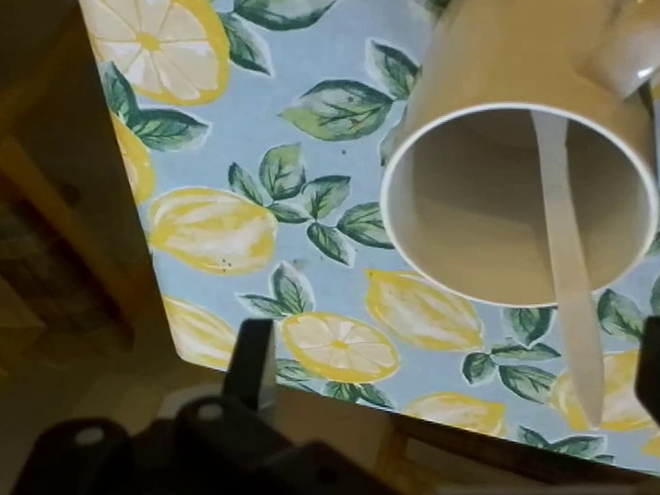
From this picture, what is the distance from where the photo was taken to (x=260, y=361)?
0.13 meters

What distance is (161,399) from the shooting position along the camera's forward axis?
1.36 m

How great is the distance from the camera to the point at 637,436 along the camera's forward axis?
1.399ft

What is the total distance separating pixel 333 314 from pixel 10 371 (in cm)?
85.7

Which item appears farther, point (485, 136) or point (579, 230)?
point (485, 136)

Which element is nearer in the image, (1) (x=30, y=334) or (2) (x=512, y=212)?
(2) (x=512, y=212)

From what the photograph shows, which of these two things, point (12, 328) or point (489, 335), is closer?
point (489, 335)

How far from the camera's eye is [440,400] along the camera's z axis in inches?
18.19

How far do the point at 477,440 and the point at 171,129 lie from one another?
2.611 ft

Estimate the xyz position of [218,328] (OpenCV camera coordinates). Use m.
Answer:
(-0.079, 0.057, 0.478)

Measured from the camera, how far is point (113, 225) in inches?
65.35

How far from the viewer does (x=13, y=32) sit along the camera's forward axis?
4.553 feet

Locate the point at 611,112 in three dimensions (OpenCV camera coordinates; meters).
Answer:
(0.075, -0.036, 0.183)

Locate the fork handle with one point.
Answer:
[569, 261]

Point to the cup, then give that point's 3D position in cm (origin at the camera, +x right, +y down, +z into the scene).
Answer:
(505, 52), at (5.2, -5.7, 20.0)

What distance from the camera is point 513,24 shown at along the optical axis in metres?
0.21

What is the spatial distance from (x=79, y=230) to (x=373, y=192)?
900 mm

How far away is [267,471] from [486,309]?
31.3cm

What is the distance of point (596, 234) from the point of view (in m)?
0.23
